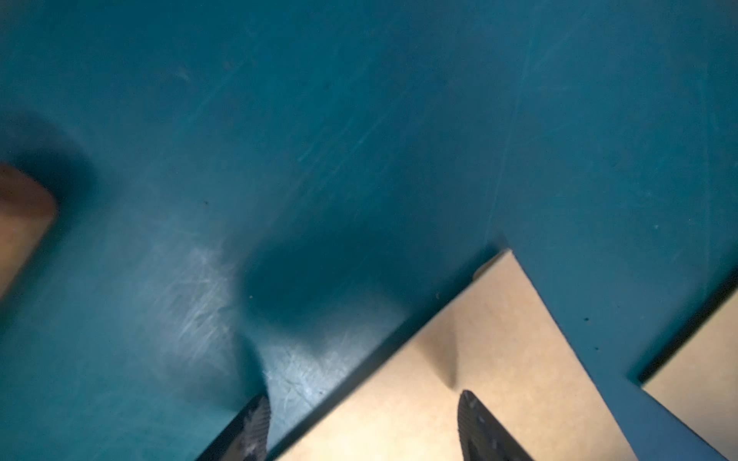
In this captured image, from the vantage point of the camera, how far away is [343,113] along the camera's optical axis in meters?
0.072

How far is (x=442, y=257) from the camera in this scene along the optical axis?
0.294 ft

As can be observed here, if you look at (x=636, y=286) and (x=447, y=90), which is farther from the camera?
(x=636, y=286)

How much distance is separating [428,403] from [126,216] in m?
0.118

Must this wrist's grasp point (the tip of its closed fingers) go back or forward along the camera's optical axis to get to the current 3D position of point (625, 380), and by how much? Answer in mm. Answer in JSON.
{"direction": "forward", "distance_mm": 28}

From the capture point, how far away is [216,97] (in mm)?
66

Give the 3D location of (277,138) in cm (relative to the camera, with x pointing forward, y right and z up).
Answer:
(7.1, -2.4, 2.9)

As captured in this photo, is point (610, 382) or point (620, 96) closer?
point (620, 96)

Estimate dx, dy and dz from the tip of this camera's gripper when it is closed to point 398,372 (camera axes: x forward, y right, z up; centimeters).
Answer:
(0.3, 1.3, 0.7)

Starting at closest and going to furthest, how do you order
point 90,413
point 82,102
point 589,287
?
1. point 82,102
2. point 90,413
3. point 589,287

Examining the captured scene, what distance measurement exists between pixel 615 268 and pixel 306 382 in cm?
12.8

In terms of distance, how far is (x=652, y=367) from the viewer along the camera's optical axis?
0.124 m

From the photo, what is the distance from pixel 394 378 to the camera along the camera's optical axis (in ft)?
0.325

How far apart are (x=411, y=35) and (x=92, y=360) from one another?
0.425ft

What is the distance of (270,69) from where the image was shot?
67mm

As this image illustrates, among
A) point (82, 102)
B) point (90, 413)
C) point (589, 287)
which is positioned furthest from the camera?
point (589, 287)

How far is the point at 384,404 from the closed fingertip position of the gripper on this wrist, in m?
0.012

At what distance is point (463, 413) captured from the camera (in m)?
0.087

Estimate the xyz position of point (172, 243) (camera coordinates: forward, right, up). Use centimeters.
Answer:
(7.4, -5.5, 0.2)

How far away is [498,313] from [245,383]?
9.6 centimetres

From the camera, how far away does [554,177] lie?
0.088 meters

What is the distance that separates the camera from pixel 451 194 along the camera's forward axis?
8.4cm

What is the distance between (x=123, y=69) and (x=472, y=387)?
14.6 centimetres

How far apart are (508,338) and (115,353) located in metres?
0.137

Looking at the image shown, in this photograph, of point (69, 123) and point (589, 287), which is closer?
point (69, 123)

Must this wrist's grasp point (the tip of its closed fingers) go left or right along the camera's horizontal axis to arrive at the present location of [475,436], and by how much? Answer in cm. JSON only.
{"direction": "right", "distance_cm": 3.3}

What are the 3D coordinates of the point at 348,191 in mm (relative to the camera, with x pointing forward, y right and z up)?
(78, -5, 17)
